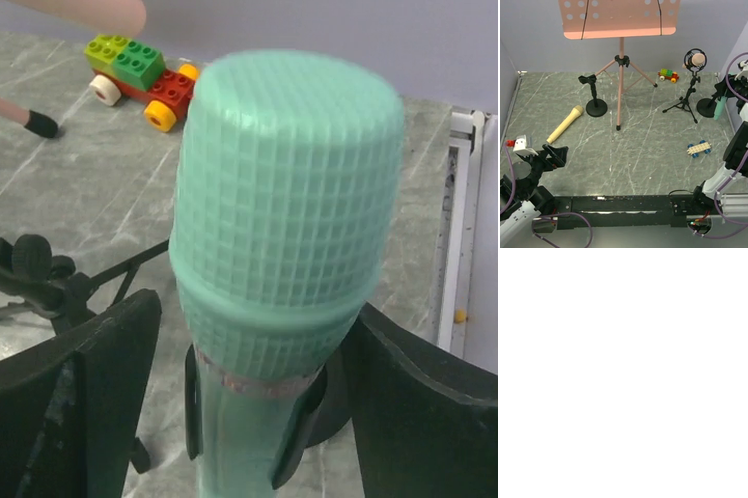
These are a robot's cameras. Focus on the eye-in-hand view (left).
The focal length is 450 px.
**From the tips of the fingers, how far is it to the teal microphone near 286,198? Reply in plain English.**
The gap between the jaw tips and the teal microphone near 286,198 is about 8.7 cm.

